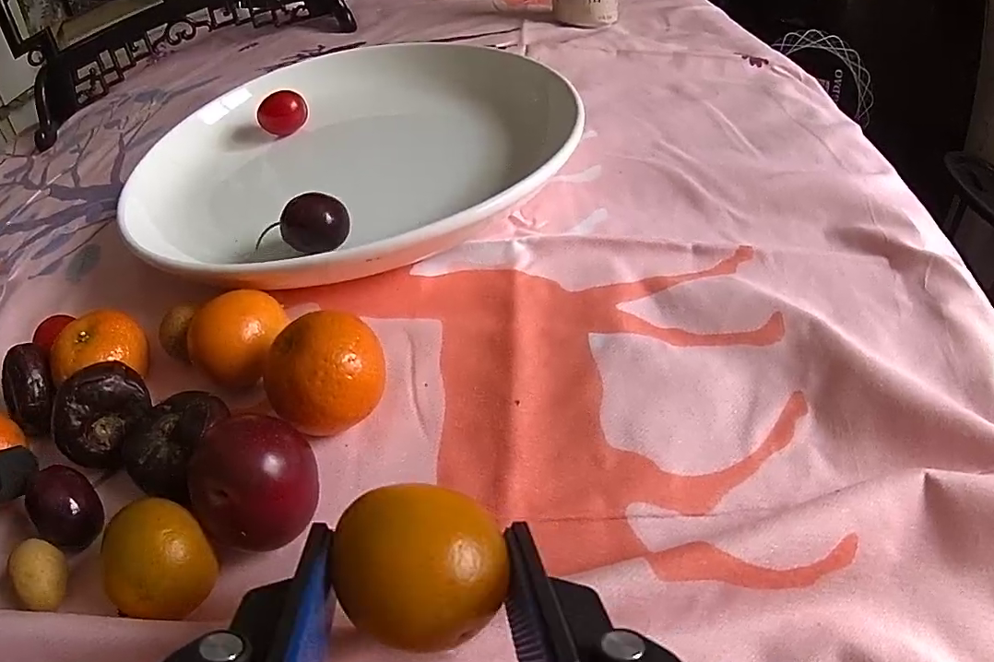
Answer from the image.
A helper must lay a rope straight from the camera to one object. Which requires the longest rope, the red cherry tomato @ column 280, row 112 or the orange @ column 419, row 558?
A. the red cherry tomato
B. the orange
A

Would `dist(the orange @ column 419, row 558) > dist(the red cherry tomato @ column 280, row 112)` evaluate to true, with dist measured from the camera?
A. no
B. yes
A

